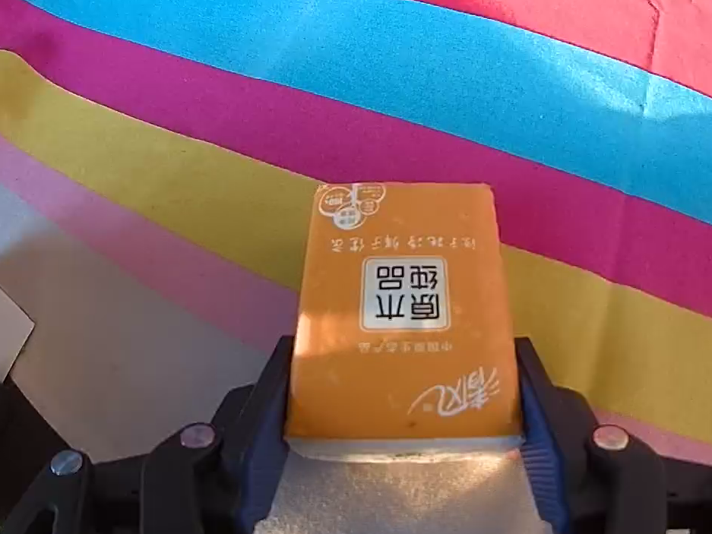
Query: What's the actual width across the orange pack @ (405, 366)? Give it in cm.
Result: Around 4.9 centimeters across.
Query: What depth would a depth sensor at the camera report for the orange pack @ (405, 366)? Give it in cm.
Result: Looks like 9.9 centimeters.
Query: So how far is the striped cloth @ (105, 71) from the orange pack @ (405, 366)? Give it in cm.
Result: roughly 23.6 centimeters
